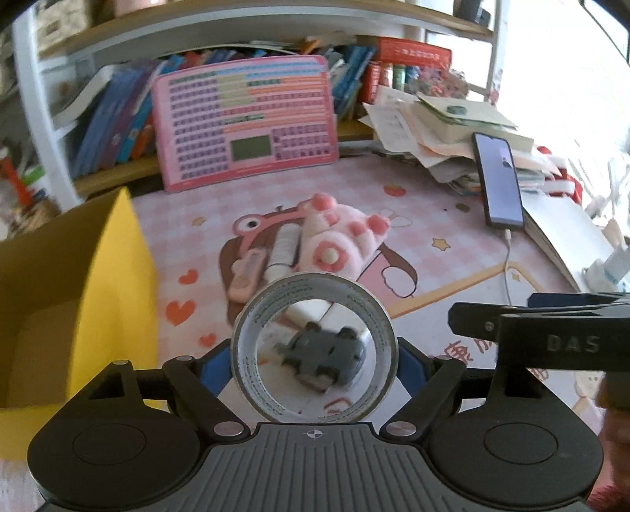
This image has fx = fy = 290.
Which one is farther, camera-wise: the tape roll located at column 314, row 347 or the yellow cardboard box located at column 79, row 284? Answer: The yellow cardboard box.
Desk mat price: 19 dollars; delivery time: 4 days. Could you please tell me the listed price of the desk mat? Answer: 19 dollars
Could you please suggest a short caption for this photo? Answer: Gripper over a cluttered desk
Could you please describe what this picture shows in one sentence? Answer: A black gripper reaches over a pink checked desk with a plush toy, a small grey object, a charging phone, a yellow box and stacks of papers, with shelves of books behind.
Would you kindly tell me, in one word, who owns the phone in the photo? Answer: Unknown
